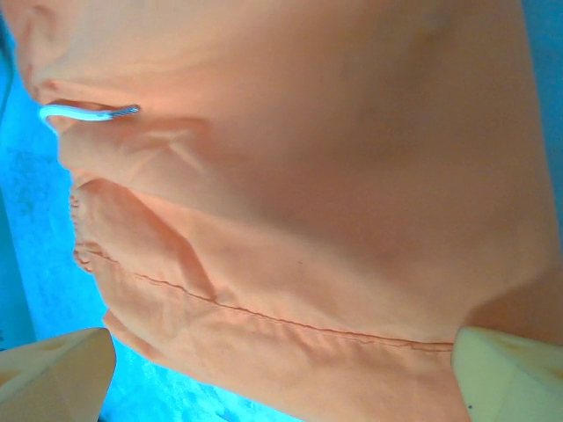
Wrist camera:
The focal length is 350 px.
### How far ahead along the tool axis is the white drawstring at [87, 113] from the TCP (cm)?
11.8 cm or so.

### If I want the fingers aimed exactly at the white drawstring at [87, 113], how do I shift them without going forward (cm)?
Slide 10.3 cm left and 4.2 cm up.

